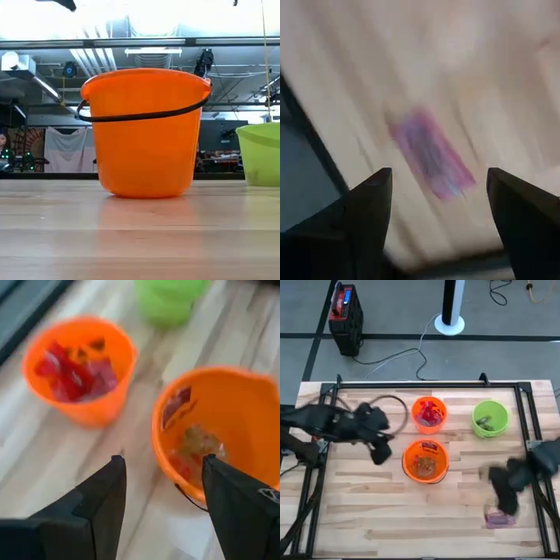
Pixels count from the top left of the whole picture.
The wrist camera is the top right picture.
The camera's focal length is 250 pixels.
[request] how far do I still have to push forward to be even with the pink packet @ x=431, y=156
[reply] Around 0.186 metres forward.
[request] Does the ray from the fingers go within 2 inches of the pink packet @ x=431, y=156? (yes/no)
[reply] no
